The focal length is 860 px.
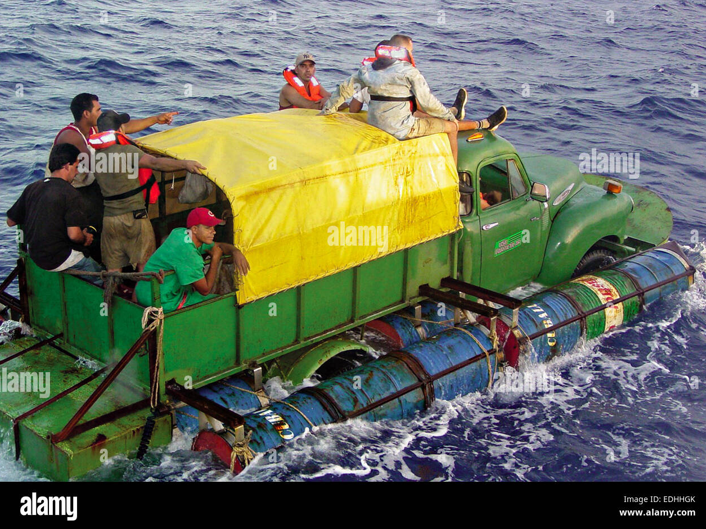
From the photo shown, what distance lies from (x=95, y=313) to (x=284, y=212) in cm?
196

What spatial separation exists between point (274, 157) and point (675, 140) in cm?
1474

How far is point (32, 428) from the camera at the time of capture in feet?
23.7

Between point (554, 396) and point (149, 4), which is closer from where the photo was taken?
point (554, 396)

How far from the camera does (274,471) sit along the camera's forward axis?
771cm

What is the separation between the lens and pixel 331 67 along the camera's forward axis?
2232cm

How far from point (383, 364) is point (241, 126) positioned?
9.23ft

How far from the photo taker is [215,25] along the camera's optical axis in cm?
2589

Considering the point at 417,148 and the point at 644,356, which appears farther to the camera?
the point at 644,356

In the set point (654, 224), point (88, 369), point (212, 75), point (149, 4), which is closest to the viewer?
point (88, 369)

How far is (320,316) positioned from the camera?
28.2 feet

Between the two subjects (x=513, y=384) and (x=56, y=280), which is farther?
(x=513, y=384)

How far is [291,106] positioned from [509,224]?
3201 mm

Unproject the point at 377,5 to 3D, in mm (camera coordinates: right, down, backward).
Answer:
(847, -9077, -30153)

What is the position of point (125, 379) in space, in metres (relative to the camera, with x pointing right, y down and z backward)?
(-2.05, 1.04, -7.80)

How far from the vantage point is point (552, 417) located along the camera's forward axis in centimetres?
944

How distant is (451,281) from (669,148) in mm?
11927

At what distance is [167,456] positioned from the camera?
757cm

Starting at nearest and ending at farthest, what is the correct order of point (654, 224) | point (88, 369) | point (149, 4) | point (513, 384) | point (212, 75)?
1. point (88, 369)
2. point (513, 384)
3. point (654, 224)
4. point (212, 75)
5. point (149, 4)

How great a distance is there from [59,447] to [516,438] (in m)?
4.57

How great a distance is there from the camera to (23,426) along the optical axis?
7264 millimetres

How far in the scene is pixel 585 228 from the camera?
36.1 feet

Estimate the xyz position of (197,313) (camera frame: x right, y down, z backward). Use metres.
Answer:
(-1.35, 0.43, -7.47)
